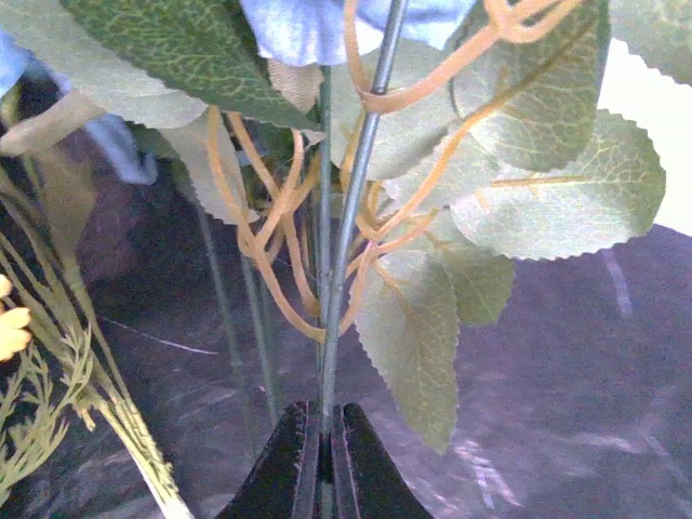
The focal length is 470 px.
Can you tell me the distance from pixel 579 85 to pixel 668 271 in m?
0.202

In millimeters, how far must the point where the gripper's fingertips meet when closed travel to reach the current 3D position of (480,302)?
55

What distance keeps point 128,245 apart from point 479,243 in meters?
0.137

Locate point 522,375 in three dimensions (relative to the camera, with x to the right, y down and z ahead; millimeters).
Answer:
(77, 51, 208)

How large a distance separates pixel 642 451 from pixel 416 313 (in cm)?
15.9

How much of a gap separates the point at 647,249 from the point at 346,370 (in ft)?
0.541

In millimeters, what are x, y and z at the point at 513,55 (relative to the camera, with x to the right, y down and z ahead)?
(28, -35, 81)

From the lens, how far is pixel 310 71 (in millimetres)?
86

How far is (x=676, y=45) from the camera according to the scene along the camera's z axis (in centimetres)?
7.6

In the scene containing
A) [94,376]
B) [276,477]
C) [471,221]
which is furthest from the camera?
[94,376]

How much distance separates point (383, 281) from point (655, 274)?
0.181 m

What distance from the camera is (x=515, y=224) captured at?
0.111 m

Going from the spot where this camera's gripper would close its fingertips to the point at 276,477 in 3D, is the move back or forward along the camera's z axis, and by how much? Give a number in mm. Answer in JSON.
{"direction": "back", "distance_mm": 33}

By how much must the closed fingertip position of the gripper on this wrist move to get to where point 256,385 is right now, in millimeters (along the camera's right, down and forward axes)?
(-31, 15, 87)

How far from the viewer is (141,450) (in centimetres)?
16.7

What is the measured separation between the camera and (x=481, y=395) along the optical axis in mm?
202

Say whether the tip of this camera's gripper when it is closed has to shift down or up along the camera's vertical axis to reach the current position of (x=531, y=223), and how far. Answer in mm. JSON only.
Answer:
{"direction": "up", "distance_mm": 42}

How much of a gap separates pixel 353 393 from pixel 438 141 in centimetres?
12.4

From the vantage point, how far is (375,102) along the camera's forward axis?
0.082 metres

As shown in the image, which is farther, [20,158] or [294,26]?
[20,158]

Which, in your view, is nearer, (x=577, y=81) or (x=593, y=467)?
(x=577, y=81)

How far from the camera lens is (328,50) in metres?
0.079

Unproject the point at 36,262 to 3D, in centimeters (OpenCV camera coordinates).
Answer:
(-11.9, 0.1, 17.1)

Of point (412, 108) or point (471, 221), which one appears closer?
point (412, 108)

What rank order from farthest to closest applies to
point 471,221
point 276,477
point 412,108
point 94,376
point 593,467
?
point 593,467, point 94,376, point 471,221, point 412,108, point 276,477

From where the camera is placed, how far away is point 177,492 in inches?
6.52

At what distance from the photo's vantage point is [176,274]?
0.607 feet
